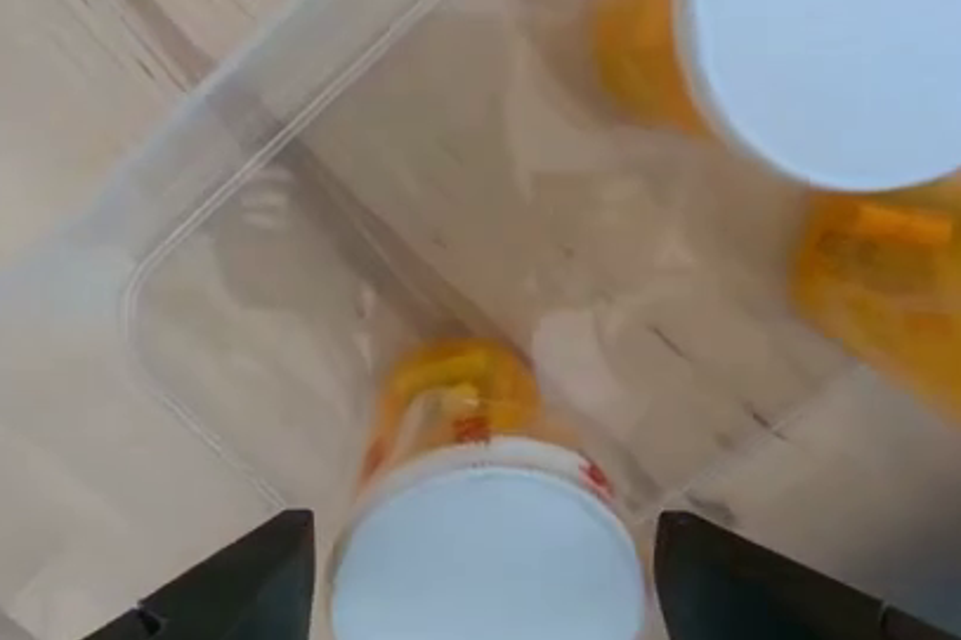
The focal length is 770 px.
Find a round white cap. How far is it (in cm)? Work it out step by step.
Position in the image: (487, 582)
Endpoints: (334, 597), (643, 597)
Apparent size = 643 - 334 = 309 px
Real size ≈ 4.3 cm
Depth = focal length · real size / apparent size = 770 · 4.3 / 309 = 10.7 cm
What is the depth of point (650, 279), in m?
0.162
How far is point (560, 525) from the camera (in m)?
0.101
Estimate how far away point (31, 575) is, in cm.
18.9
